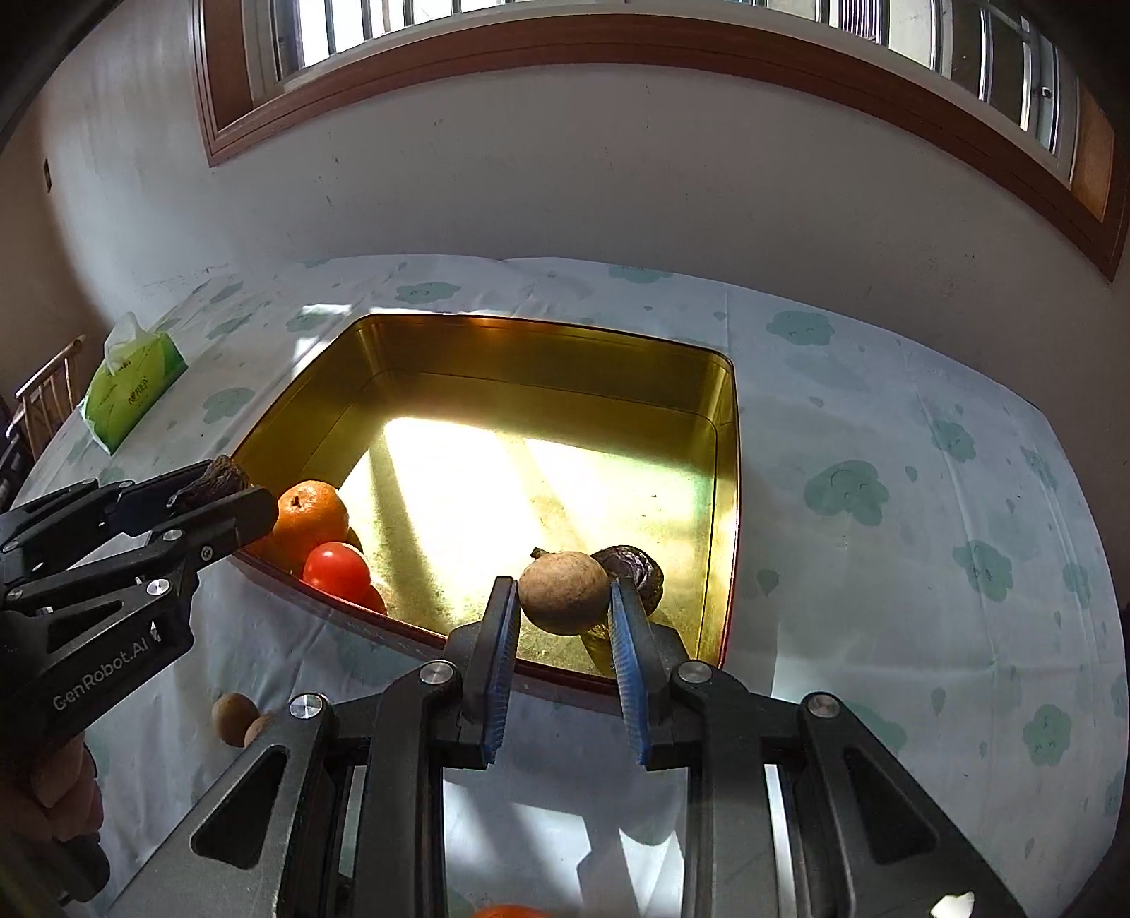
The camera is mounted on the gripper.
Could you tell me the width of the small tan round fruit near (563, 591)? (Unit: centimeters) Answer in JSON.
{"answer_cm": 2.4}
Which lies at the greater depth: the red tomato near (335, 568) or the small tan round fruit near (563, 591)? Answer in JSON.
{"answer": "red tomato"}
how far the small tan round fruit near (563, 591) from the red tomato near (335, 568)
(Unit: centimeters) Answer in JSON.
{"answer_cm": 11.0}
